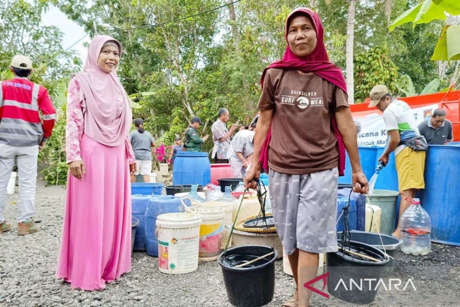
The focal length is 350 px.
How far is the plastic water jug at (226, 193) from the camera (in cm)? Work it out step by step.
Endpoints: (216, 200), (234, 200)
Physical size ≈ 21.1 cm
Size in the image = 234 − 216 = 18 px
Depth = focal length × physical size ÷ size in the image = 350 × 21.1 ÷ 18 = 410.3 cm
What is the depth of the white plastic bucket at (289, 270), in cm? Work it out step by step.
Endpoints: (282, 263), (324, 264)
Physical size ≈ 36.5 cm
Size in the image = √((324 − 282)² + (264 − 263)²) = 42 px
Depth = focal length × physical size ÷ size in the image = 350 × 36.5 ÷ 42 = 304.2 cm
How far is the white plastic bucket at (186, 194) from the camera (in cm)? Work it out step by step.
Endpoints: (174, 194), (205, 196)
Physical size ≈ 38.0 cm
Size in the image = √((205 − 174)² + (196 − 194)²) = 31 px
Depth = focal length × physical size ÷ size in the image = 350 × 38.0 ÷ 31 = 429.0 cm
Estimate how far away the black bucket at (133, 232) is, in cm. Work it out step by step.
Endpoints: (133, 216), (132, 252)
Physical size ≈ 36.6 cm
Size in the image = √((133 − 132)² + (252 − 216)²) = 36 px
Depth = focal length × physical size ÷ size in the image = 350 × 36.6 ÷ 36 = 355.8 cm
